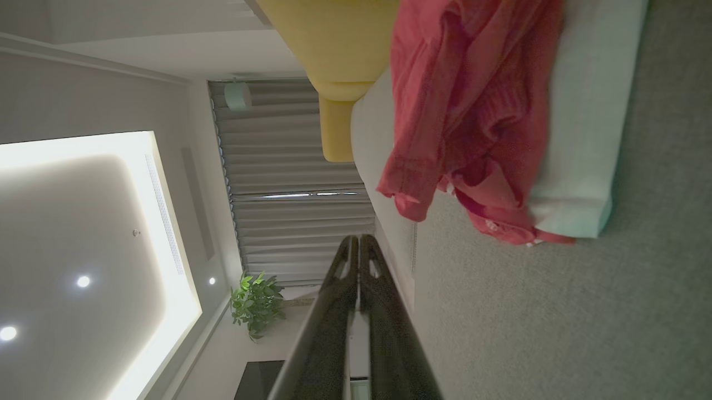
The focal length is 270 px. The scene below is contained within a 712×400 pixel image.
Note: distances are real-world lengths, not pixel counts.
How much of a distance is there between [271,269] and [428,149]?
14.312 feet

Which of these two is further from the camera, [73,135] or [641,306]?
[73,135]

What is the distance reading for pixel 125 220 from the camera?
2.38 m

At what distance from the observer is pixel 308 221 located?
3971 mm

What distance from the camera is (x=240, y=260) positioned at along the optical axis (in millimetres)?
4056

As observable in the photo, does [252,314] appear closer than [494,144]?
No

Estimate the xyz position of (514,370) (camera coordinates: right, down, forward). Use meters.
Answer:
(0.104, 0.098, 0.177)

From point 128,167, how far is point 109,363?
5.456 ft

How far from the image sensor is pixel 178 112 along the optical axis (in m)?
3.12

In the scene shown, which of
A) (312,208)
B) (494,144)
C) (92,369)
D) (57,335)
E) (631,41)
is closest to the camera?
(631,41)

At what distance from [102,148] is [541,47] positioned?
2989 mm

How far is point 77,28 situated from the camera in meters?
1.46

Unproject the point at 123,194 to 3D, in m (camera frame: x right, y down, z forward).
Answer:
(-2.060, -0.248, 2.369)

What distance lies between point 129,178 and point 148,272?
3.007 feet

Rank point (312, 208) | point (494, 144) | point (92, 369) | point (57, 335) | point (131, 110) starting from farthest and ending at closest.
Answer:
point (312, 208) > point (131, 110) > point (92, 369) > point (57, 335) > point (494, 144)

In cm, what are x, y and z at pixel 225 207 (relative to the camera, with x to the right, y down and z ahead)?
(-181.5, -20.3, 376.9)

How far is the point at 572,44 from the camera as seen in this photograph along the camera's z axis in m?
0.11

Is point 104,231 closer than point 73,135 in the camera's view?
No

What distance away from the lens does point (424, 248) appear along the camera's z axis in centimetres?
36.4

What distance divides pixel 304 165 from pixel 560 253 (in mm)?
3716

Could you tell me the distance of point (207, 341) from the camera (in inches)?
127.08

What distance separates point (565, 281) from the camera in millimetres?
136

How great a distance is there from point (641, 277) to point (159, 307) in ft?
11.45
